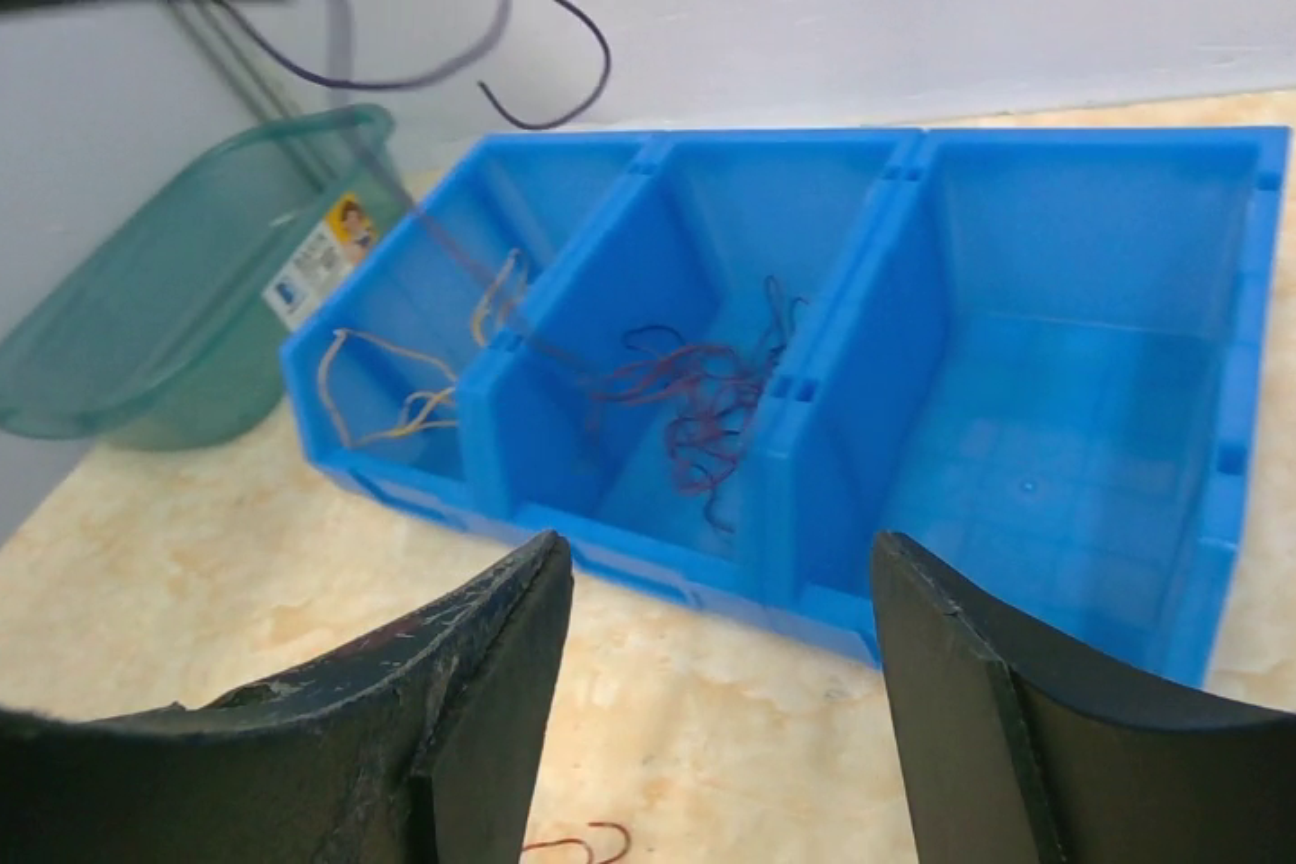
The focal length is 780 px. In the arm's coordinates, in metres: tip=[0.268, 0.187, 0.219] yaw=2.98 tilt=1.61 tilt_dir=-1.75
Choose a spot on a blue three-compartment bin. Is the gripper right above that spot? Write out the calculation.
Blue three-compartment bin: at (1005, 413)
Spot straight below the gripper: (885, 842)
Error right in the image: about 0.088 m
Error up in the image: about 0.192 m
Image right, in the arm's axes = (cos(yaw), sin(yaw)) = (cos(2.98), sin(2.98)) = (-0.987, 0.161)
Image up, in the arm's axes = (-sin(yaw), cos(yaw)) = (-0.161, -0.987)
Move = error right * image right + error up * image up = 0.088 * (-0.987, 0.161) + 0.192 * (-0.161, -0.987) = (-0.118, -0.175) m
Target = tip + move = (0.268, 0.187) + (-0.118, -0.175) = (0.150, 0.012) m
Length of the move = sqrt((-0.118)^2 + (-0.175)^2) = 0.211 m
Lined up (within 0.02 m)? 0.211 >= 0.02, so no
